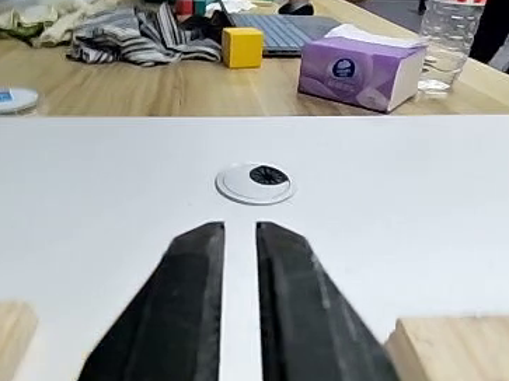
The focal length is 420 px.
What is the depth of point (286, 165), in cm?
32.0
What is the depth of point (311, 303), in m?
0.07
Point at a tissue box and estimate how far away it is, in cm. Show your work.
Position in the image: (373, 76)
Edge pixels: (300, 69), (419, 80)
Apparent size = sqrt((419 - 300)^2 + (80 - 69)^2) = 120 px
True size: about 13.6 cm
Depth = focal length * true size / apparent size = 420 * 13.6 / 120 = 47.6 cm
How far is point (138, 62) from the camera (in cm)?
57.7
